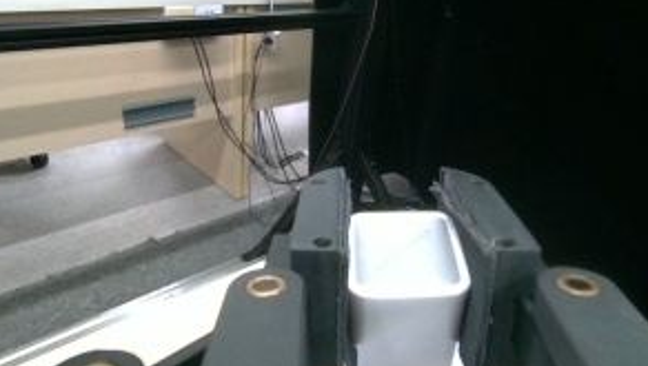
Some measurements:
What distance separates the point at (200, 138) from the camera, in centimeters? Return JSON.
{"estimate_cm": 180.6}

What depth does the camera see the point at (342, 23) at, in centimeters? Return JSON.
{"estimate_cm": 127.3}

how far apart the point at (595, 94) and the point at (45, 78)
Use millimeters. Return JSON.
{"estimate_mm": 1261}

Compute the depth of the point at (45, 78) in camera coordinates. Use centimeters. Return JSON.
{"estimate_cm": 118.6}

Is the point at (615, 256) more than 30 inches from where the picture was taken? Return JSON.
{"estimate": true}

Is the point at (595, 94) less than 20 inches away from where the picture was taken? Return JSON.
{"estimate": false}

